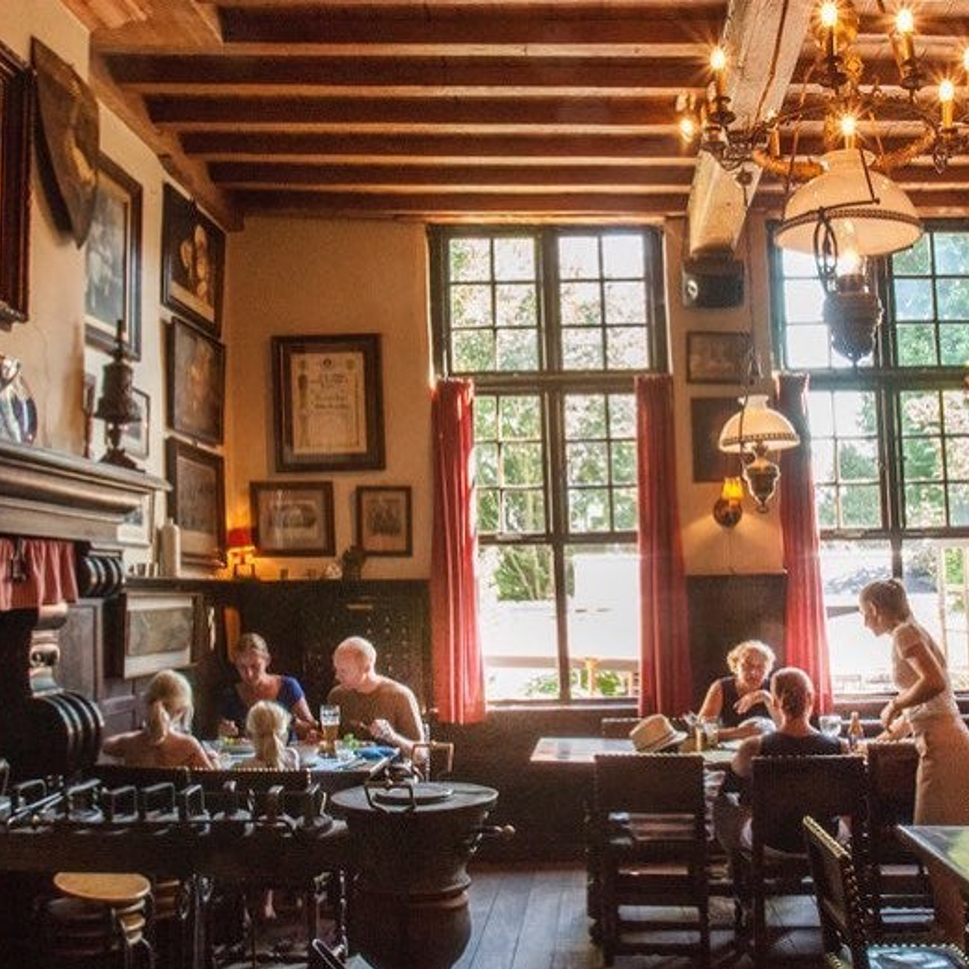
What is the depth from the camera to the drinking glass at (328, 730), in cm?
530.9
